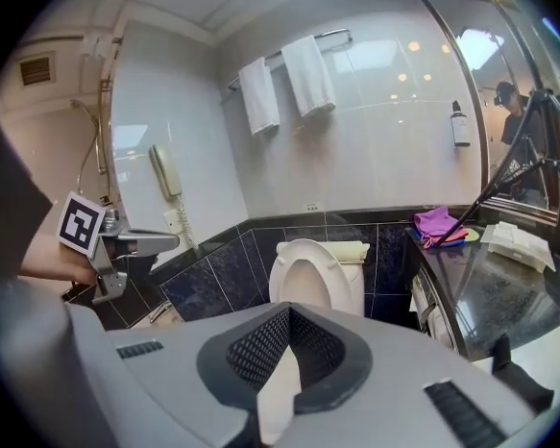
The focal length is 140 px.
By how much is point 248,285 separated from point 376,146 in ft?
3.117

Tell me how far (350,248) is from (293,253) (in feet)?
0.781

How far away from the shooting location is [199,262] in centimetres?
59.0

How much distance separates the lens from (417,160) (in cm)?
38.1

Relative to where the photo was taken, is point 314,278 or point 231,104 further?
point 231,104

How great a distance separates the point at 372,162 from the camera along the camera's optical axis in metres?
0.473

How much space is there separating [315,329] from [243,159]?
0.825 meters

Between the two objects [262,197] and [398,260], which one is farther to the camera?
[262,197]

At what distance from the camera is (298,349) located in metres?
0.084

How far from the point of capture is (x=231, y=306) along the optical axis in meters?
0.709

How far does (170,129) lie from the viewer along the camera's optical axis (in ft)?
1.570

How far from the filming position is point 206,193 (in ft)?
2.122

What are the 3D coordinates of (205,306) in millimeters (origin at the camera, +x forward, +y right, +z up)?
(581, -352, -375)

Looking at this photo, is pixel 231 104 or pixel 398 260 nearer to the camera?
pixel 398 260

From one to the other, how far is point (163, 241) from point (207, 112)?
76.0 cm

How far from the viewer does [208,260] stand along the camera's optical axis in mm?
634

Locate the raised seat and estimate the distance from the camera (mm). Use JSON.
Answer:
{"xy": [309, 272], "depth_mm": 536}

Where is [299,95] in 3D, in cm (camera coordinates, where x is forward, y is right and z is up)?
(44.1, 6.3, 48.2)
